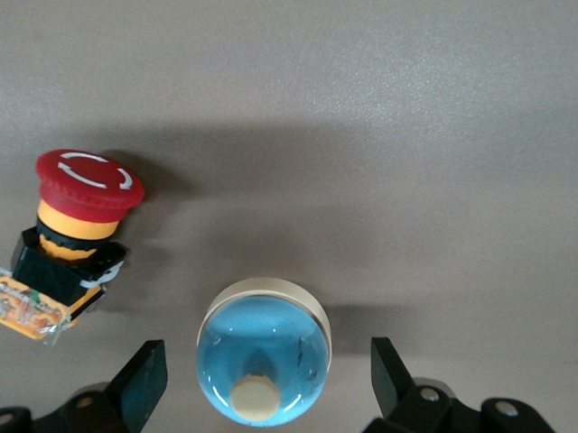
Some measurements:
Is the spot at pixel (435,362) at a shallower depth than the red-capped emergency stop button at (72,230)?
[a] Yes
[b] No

[b]

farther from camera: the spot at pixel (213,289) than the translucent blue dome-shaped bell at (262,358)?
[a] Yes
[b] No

[a]

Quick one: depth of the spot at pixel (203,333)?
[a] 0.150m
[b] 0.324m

[a]

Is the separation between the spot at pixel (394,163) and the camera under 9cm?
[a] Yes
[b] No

[b]

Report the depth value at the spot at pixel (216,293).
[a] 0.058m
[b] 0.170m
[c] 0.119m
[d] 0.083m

[b]

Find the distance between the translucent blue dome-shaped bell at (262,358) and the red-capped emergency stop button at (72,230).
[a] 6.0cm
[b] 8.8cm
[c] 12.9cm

[b]

